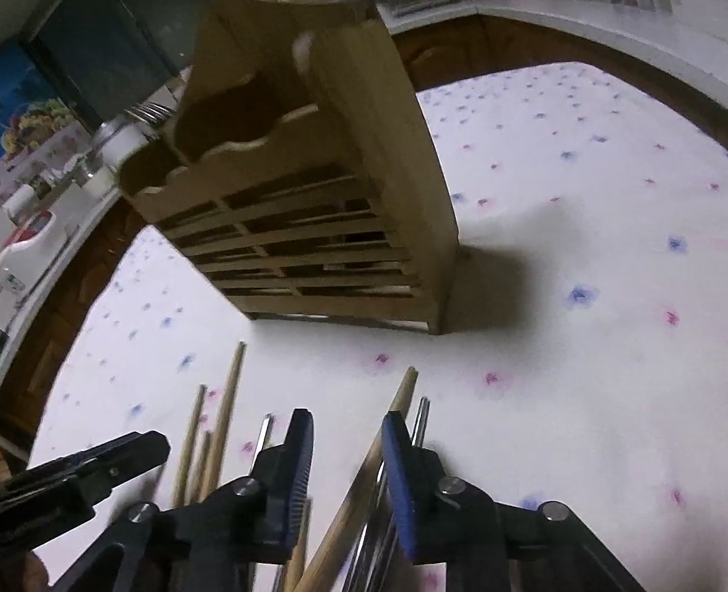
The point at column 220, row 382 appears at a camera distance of 8 in.
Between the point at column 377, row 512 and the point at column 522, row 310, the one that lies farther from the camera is the point at column 522, row 310.
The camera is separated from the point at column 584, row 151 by 8 in.
